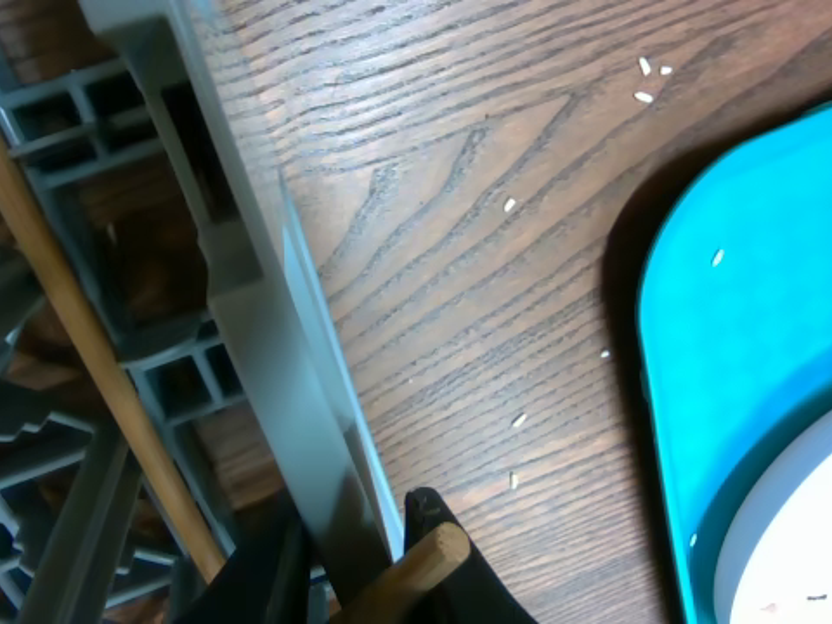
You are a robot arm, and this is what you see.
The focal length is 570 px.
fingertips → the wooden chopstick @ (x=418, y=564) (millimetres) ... 28
